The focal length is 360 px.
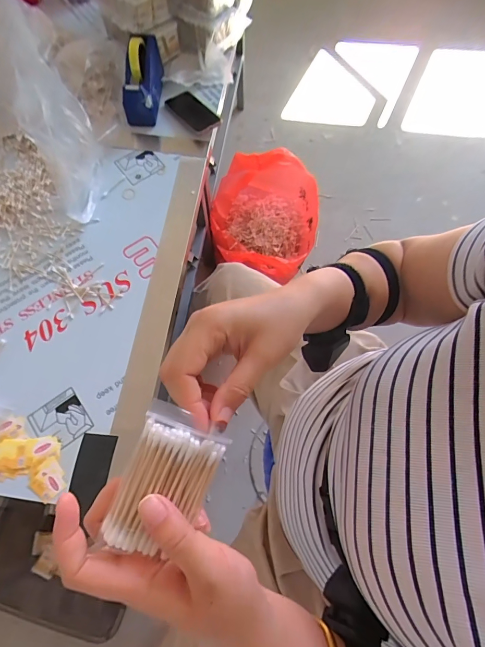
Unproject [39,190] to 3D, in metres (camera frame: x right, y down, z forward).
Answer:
(-0.468, -0.307, 0.822)

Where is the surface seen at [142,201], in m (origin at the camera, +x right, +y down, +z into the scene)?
(-0.239, -0.289, 0.846)

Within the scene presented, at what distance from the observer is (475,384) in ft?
0.784

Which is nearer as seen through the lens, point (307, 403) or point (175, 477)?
point (175, 477)

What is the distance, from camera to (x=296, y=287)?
29.5cm

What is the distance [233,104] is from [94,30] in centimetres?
60.4

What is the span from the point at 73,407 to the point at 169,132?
0.705 meters

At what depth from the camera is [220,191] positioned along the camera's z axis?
1116 millimetres

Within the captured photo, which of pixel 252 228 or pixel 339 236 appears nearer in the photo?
pixel 252 228

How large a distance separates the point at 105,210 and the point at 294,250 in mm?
587

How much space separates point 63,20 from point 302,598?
1724mm

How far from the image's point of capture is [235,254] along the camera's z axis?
38.56 inches

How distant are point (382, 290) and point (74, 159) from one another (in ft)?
2.295

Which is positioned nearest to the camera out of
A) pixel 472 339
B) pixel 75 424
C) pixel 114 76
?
pixel 472 339

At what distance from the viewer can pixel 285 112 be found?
5.812ft

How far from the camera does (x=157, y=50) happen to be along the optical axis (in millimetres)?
985

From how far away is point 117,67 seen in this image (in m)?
0.955

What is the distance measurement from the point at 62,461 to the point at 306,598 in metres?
0.450

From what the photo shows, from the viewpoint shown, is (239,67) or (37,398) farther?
(239,67)

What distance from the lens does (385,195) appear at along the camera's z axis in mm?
1488

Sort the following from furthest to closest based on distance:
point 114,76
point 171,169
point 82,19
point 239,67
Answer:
point 239,67 → point 82,19 → point 114,76 → point 171,169

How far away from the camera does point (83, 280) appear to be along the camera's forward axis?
754 mm

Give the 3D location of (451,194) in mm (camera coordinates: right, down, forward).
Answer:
(910, -561, 1546)
